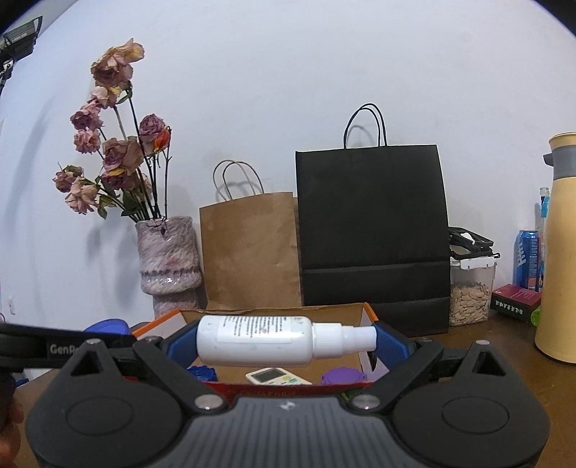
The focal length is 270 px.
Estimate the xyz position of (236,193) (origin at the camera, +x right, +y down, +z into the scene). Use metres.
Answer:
(-0.112, -0.143, 0.556)

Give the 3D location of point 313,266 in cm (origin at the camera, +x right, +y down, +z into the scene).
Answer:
(4.0, 0.9, 43.2)

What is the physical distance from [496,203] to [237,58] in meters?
0.71

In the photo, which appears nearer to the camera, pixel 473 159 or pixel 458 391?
pixel 458 391

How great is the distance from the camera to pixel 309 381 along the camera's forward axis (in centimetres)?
31.9

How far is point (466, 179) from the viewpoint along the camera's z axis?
472 mm

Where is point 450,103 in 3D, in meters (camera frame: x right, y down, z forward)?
(0.370, -0.359, 0.452)

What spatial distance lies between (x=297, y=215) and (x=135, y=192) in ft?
1.04

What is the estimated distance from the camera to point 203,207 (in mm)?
538

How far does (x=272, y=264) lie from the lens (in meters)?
0.48

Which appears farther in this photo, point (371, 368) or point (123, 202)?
point (123, 202)

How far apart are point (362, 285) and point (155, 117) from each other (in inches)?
17.72

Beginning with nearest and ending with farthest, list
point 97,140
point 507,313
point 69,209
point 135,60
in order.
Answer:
point 135,60, point 507,313, point 97,140, point 69,209

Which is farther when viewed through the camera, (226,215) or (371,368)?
(226,215)

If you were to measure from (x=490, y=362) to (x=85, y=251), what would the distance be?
3.019ft

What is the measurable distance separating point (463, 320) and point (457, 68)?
1.944 feet

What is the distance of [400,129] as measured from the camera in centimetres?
48.4

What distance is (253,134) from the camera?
534 millimetres

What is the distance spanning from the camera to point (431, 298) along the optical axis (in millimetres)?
399

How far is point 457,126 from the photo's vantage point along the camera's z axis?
458 millimetres

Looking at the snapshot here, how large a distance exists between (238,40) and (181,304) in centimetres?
66.0

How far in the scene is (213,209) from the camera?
0.53m

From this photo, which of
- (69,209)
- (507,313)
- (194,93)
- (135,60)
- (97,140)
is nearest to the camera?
(135,60)
